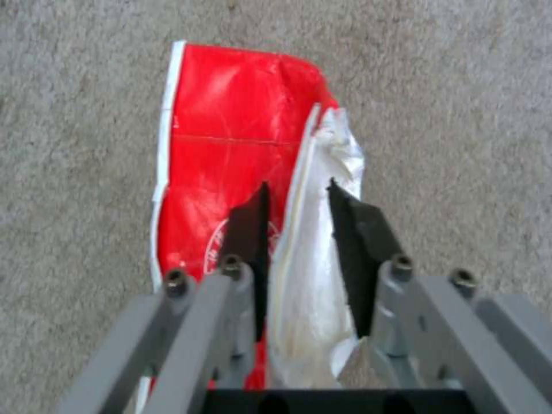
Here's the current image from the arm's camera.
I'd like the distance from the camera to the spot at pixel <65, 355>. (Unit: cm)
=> 14.6 cm
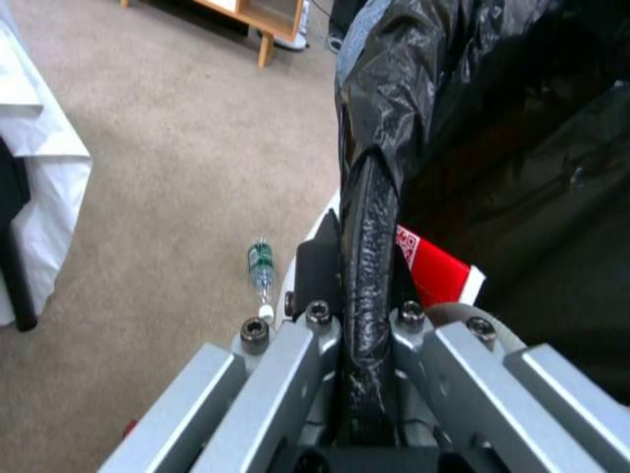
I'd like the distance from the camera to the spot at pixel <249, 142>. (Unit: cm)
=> 116.1 cm
